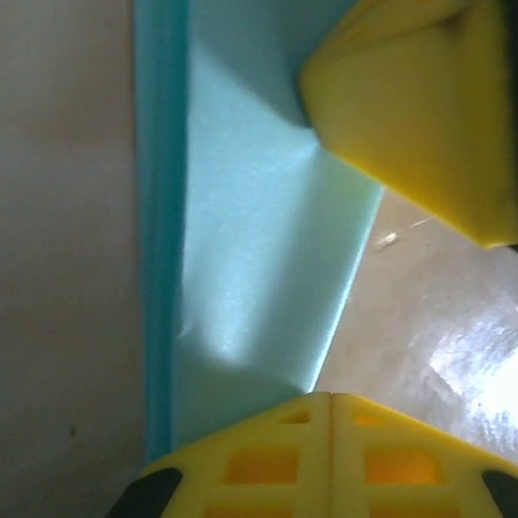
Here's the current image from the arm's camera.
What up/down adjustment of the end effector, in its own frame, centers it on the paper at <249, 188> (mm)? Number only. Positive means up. 45
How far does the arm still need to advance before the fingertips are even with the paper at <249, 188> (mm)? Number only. 5
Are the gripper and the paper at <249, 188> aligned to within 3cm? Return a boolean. False
